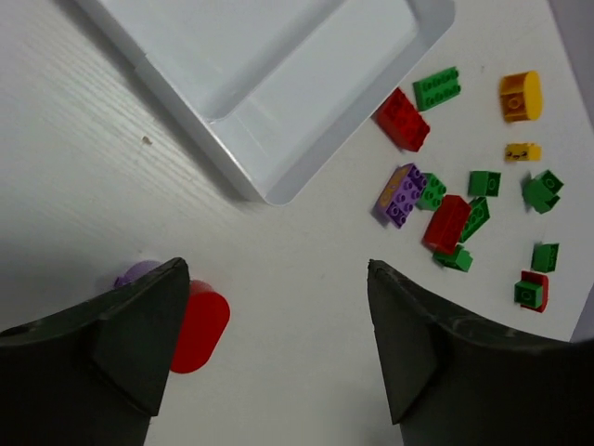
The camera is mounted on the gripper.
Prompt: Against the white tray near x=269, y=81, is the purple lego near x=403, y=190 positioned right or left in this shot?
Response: Right.

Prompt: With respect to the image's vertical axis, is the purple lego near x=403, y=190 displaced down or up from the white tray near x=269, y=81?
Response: Down.

